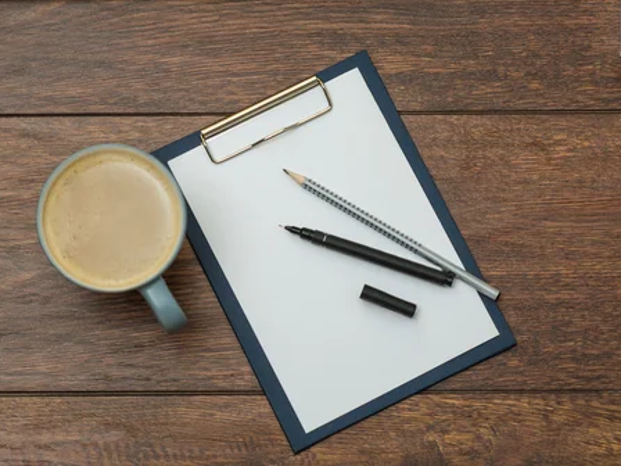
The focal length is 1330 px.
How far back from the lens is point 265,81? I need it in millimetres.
940 millimetres
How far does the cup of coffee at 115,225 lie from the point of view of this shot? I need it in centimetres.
89.0 centimetres
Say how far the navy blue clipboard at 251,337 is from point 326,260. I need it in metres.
0.075 metres
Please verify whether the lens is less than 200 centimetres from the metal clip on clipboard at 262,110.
Yes
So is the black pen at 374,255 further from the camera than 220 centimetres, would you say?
No
